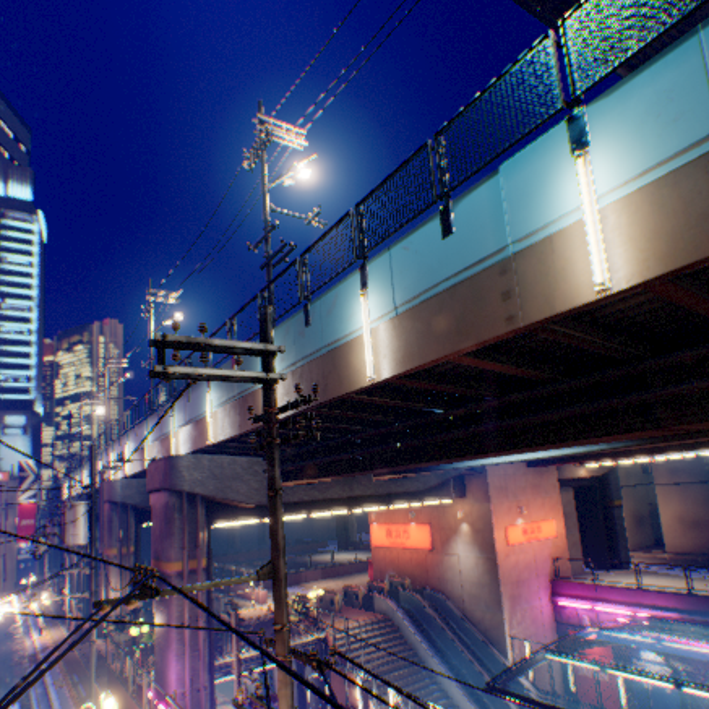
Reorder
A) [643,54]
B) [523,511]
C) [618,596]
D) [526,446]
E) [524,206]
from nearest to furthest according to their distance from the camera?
[524,206]
[526,446]
[643,54]
[618,596]
[523,511]

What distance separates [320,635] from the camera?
85.2 ft

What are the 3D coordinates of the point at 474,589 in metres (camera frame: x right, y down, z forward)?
(7.01, 13.76, 28.78)

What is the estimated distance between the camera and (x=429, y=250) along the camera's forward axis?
9431mm

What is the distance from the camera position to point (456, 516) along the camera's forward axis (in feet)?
100

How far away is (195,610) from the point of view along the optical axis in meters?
19.7

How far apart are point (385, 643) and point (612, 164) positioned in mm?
26372

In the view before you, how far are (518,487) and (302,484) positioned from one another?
14230 millimetres

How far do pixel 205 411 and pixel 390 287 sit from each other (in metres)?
11.5

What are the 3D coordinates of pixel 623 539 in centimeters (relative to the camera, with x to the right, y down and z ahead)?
(1975, 1363, 3632)

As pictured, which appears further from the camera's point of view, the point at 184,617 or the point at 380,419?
the point at 184,617

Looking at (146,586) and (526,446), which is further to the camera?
(526,446)

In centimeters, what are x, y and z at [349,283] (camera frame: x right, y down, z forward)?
(-9, -150, 1157)

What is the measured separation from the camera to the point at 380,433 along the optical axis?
15.5 m

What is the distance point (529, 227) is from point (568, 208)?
63 cm

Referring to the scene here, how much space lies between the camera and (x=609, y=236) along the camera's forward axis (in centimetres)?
660

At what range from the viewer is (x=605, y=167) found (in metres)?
6.71

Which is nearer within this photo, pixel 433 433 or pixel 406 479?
pixel 433 433

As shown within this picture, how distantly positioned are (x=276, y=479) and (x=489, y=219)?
511 centimetres

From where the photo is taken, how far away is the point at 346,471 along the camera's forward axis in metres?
17.4

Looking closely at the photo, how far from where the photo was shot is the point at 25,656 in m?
27.6

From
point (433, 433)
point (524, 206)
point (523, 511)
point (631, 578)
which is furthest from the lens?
point (631, 578)

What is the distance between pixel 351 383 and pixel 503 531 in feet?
70.5
